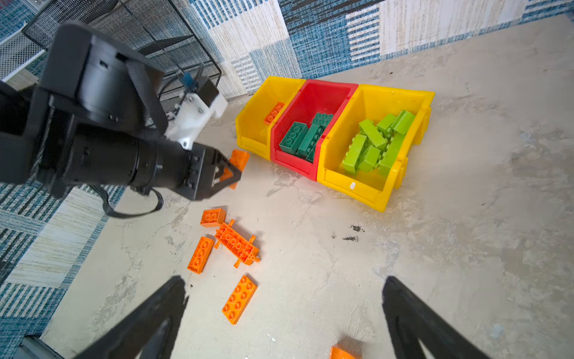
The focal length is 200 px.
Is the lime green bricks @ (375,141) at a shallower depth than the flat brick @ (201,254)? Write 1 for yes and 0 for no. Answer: 1
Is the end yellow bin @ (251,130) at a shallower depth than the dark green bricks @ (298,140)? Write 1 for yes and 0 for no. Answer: 0
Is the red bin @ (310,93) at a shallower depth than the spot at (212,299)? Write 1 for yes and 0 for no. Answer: 0
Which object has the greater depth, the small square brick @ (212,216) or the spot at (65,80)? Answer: Probably the small square brick @ (212,216).
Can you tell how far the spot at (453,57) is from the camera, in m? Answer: Close to 0.414 meters.
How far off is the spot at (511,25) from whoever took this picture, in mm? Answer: 414 millimeters, roughly.
